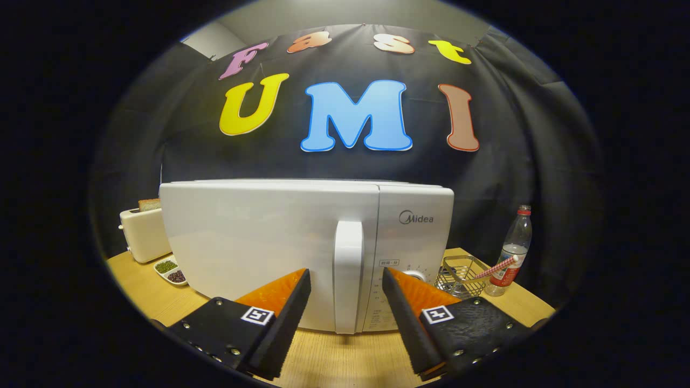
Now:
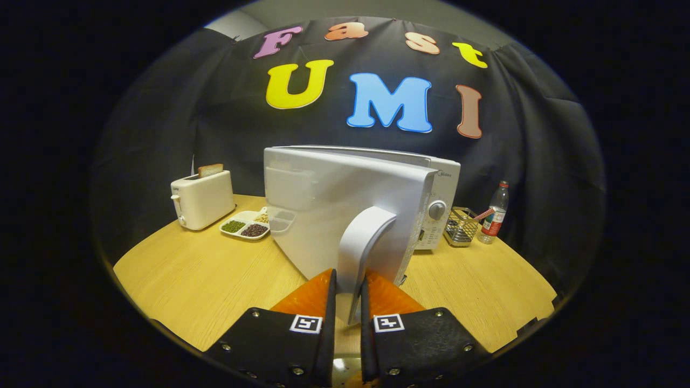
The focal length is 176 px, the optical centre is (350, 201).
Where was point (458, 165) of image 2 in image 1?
[448, 192]
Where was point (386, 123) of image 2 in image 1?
[349, 142]
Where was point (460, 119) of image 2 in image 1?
[449, 128]
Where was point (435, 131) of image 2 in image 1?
[417, 147]
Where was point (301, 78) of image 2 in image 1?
[253, 98]
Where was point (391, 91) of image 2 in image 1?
[355, 101]
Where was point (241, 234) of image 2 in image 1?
[168, 276]
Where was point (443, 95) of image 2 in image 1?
[423, 98]
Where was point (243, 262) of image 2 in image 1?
[162, 307]
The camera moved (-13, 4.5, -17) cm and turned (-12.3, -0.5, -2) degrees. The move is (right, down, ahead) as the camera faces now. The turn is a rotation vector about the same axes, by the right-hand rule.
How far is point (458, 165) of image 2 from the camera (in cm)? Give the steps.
Match in image 1: (448, 192)
Lens distortion: too large to triangulate
Estimated depth ≈ 29.3 cm
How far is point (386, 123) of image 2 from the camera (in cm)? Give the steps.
Match in image 1: (349, 142)
Lens distortion: too large to triangulate
Estimated depth ≈ 61.1 cm
